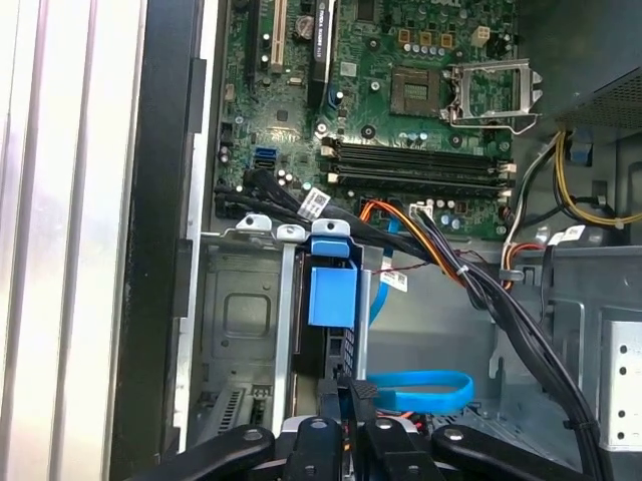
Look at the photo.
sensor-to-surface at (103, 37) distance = 13.0 in
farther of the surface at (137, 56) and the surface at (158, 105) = The surface at (137, 56)
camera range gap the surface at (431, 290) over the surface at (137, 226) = 7.6 in
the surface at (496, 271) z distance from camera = 13.2 in
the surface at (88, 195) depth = 12.7 in
